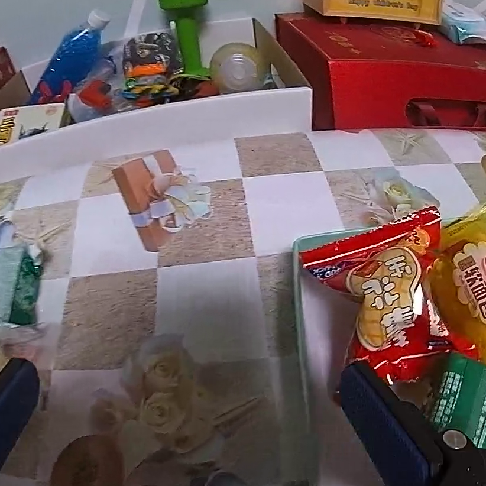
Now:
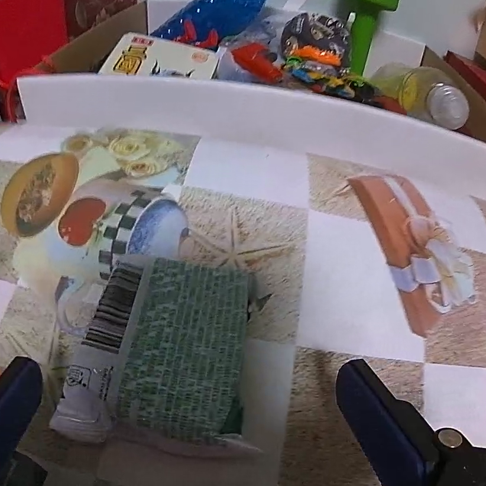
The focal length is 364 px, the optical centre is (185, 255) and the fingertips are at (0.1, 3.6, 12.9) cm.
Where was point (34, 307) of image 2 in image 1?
out of view
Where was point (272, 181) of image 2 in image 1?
[64, 189]
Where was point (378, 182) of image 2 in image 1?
[137, 162]
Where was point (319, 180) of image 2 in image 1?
[90, 177]
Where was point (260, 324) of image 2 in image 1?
[49, 271]
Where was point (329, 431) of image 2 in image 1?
[86, 319]
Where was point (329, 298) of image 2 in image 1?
[90, 246]
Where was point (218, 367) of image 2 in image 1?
[5, 289]
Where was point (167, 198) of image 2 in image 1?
[6, 220]
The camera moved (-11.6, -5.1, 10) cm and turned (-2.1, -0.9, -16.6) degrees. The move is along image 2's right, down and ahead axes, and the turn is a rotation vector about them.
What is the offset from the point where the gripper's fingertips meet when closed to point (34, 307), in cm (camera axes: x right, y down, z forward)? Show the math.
In image 1: out of view, so can't triangulate
Depth ≈ 14.3 cm
Right of the camera ≈ -6.4 cm
Down from the camera ≈ 2.2 cm
Offset = (right, down, depth) − fingertips = (-6.4, 2.2, 14.3) − (0.1, 3.6, 12.9) = (-6.5, -1.4, 1.4) cm
Between the fingers? no
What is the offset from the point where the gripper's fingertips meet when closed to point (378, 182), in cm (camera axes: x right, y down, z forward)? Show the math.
In image 1: (137, 162)
Lens distortion: too large to triangulate
Depth ≈ 18.0 cm
Right of the camera ≈ 10.8 cm
Down from the camera ≈ -4.1 cm
Offset = (right, down, depth) − fingertips = (10.8, -4.1, 18.0) − (0.1, 3.6, 12.9) = (10.7, -7.7, 5.1) cm
Between the fingers? no
